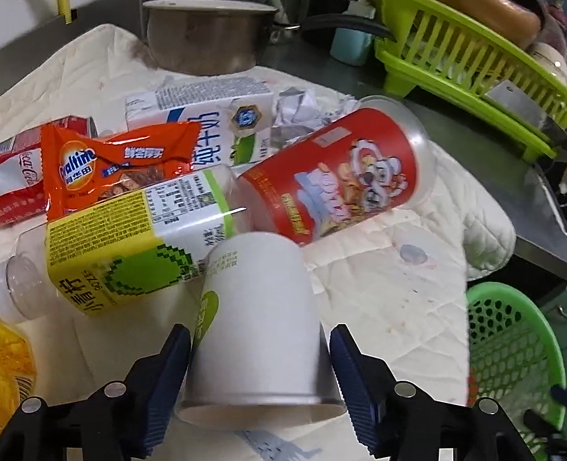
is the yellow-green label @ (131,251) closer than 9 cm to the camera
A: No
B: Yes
A
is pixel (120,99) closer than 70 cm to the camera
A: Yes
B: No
A
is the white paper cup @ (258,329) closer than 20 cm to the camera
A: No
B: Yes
B
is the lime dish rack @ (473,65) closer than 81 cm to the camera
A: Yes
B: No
A
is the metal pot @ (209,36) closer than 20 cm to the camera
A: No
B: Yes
A
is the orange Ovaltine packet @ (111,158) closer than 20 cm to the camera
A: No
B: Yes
B
